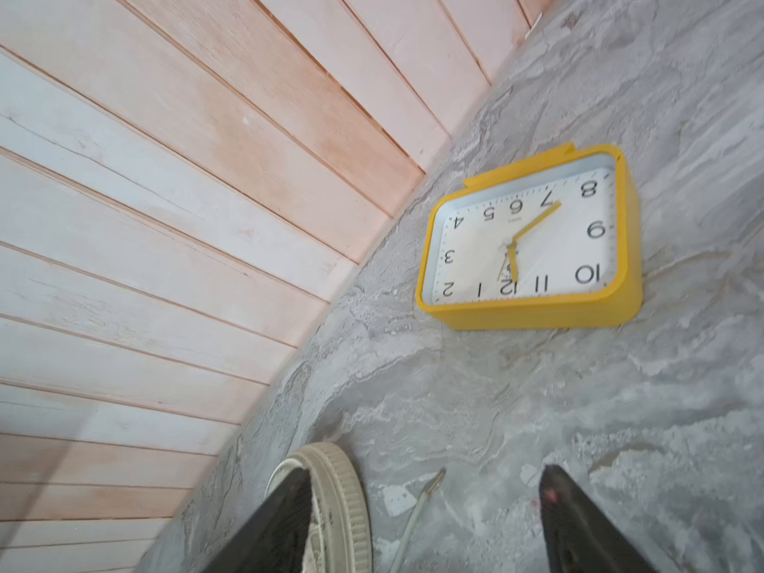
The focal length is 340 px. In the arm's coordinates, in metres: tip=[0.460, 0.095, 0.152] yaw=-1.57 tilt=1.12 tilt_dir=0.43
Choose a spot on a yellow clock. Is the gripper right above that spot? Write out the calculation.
Yellow clock: pixel (531, 242)
Spot straight below the gripper: (593, 489)
Error right in the image ≈ 0.001 m
Error up in the image ≈ 0.134 m
Image right, in the arm's axes = (cos(yaw), sin(yaw)) = (cos(-1.57), sin(-1.57)) = (0.001, -1.000)
Image up, in the arm's axes = (-sin(yaw), cos(yaw)) = (1.000, 0.001)
Move = error right · image right + error up · image up = 0.001 · (0.001, -1.000) + 0.134 · (1.000, 0.001) = (0.134, -0.001) m
New position = tip + move = (0.460, 0.095) + (0.134, -0.001) = (0.594, 0.094) m
Length of the move = √(0.134² + (-0.001)²) = 0.134 m
Lined up (within 0.02 m)? 0.134 ≥ 0.02, so no
